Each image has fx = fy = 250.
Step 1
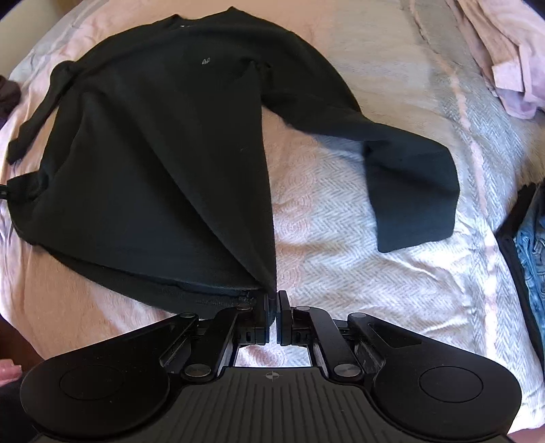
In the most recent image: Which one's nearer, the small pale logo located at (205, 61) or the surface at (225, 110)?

surface at (225, 110)

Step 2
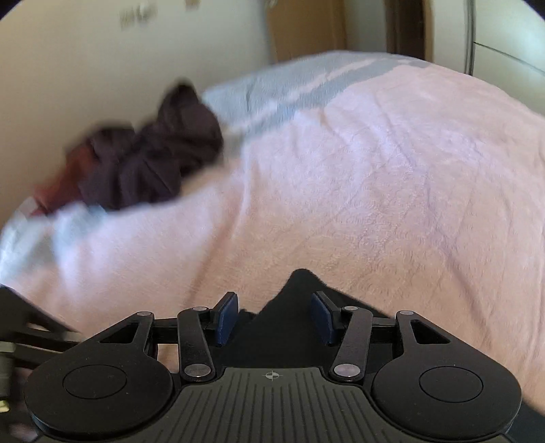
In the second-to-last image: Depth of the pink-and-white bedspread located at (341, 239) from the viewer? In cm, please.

24.7

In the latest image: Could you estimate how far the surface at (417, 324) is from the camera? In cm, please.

7.9

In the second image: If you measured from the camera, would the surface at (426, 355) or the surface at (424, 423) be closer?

surface at (424, 423)

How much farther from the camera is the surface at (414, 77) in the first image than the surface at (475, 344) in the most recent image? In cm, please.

20.2

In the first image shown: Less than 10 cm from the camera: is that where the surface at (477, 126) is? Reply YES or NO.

NO

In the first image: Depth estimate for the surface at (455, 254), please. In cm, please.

23.5

